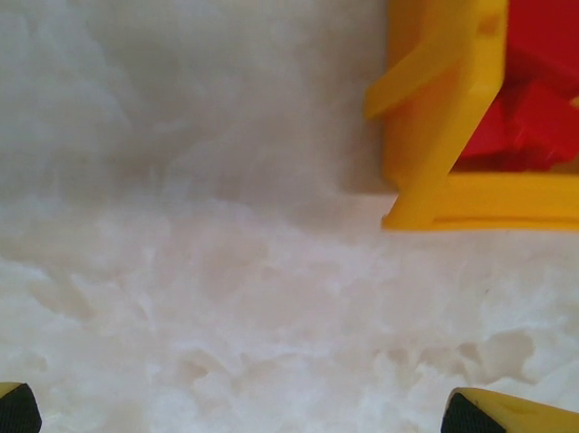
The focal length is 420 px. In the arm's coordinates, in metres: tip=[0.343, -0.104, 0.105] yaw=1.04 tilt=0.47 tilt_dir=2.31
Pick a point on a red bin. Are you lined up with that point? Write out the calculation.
Red bin: pixel (550, 44)
Where the gripper would land: (206, 331)
Offset right in the image ~ 0.115 m
Offset up in the image ~ 0.109 m
Image right, in the arm's axes = (cos(yaw), sin(yaw)) = (cos(1.04), sin(1.04)) = (0.506, 0.862)
Image up, in the arm's axes = (-sin(yaw), cos(yaw)) = (-0.862, 0.506)
Move = offset right * image right + offset up * image up = 0.115 * (0.506, 0.862) + 0.109 * (-0.862, 0.506) = (-0.036, 0.154) m
Target = tip + move = (0.343, -0.104) + (-0.036, 0.154) = (0.307, 0.050) m
Length of the move = sqrt((-0.036)**2 + 0.154**2) = 0.158 m
Lined up (within 0.02 m)? 0.158 >= 0.02, so no
